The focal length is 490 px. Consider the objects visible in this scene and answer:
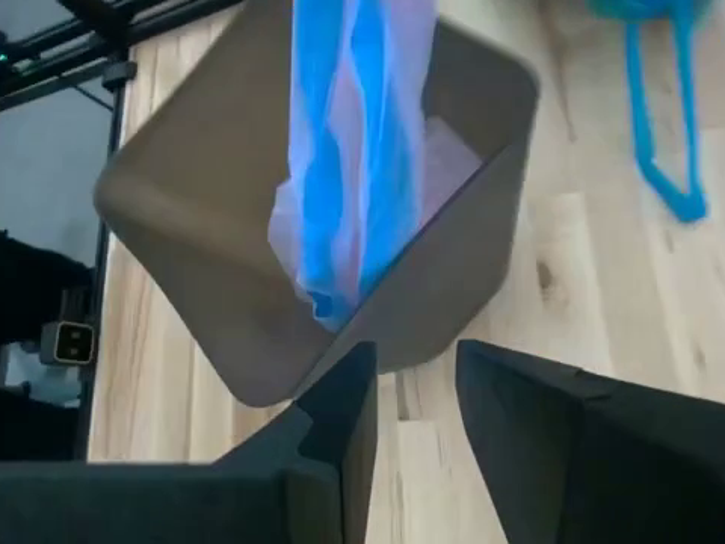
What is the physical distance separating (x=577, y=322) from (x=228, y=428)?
0.341 m

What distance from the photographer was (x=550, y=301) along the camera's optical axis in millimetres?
405

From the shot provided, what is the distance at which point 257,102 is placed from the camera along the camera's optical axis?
0.337 m

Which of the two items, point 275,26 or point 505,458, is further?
point 275,26

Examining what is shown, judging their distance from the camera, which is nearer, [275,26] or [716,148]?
[275,26]

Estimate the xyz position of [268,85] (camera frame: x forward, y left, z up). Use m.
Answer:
(0.335, 0.065, 0.128)

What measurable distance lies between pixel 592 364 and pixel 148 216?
13.50 inches

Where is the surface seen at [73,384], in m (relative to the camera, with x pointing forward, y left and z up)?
(0.577, 0.342, -0.133)

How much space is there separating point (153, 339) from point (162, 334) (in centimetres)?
1.3

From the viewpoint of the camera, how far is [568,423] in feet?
0.214

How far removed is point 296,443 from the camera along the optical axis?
2.50 inches

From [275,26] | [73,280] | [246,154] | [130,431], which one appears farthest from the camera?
[73,280]

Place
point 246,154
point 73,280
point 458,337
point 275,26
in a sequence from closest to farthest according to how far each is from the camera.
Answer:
1. point 275,26
2. point 246,154
3. point 458,337
4. point 73,280

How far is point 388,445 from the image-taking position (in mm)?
427

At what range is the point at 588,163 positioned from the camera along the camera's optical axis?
421 mm

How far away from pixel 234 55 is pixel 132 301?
370mm

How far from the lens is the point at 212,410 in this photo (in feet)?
1.637

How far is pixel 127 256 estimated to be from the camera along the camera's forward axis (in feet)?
1.955

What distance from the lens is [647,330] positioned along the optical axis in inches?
14.68

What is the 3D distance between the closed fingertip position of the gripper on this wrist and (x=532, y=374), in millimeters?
35

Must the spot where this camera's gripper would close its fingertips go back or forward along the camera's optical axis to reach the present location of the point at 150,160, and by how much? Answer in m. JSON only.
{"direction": "forward", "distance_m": 0.199}

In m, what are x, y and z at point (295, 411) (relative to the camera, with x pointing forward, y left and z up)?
(0.073, 0.010, -0.021)

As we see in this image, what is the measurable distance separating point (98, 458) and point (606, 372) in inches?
20.56

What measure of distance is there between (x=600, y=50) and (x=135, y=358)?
0.573m

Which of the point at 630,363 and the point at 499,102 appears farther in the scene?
the point at 630,363

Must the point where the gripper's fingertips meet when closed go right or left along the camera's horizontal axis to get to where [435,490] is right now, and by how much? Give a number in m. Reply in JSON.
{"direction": "right", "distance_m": 0.049}

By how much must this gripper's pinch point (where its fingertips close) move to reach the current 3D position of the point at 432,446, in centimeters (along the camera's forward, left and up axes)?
(30.4, -4.8, -12.9)
